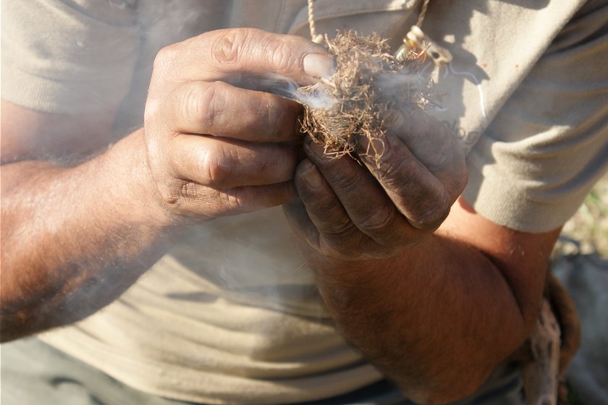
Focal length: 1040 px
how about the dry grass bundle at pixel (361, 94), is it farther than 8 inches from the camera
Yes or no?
Yes

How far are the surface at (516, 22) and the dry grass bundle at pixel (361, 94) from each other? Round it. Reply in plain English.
The distance is about 8 inches.

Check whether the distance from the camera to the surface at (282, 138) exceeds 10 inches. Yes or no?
Yes

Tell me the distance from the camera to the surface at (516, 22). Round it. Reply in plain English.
Its depth is about 26 inches.

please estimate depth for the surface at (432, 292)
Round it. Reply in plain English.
That's 26 inches.

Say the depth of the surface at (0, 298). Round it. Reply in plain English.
Close to 26 inches.

